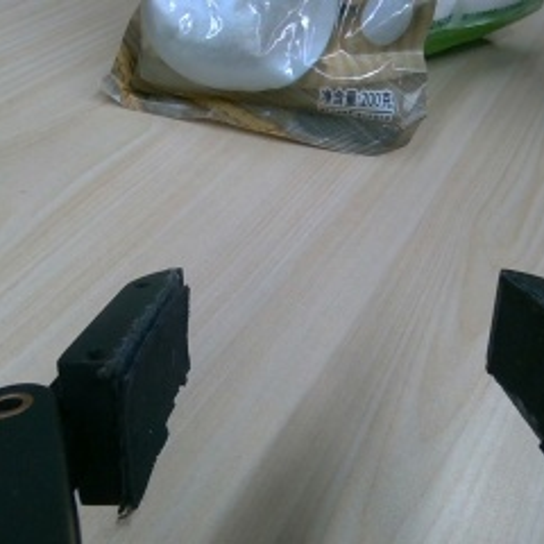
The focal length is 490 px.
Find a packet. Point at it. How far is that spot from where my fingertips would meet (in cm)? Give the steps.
Where the fingertips would meet: at (339, 304), depth ≈ 11.4 cm
Packet: at (302, 71), depth ≈ 21.6 cm
Forward = object depth - fingertip depth = 21.6 - 11.4 = 10.2 cm
Right of the fingertips ≈ -0.7 cm
Down from the fingertips ≈ -9.6 cm
Total distance = √(forward² + right² + down²) = √(10.2² + (-0.7)² + (-9.6)²) = 14.0 cm
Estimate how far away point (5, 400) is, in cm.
6.7
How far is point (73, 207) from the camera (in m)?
0.189
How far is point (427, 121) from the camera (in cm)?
25.1
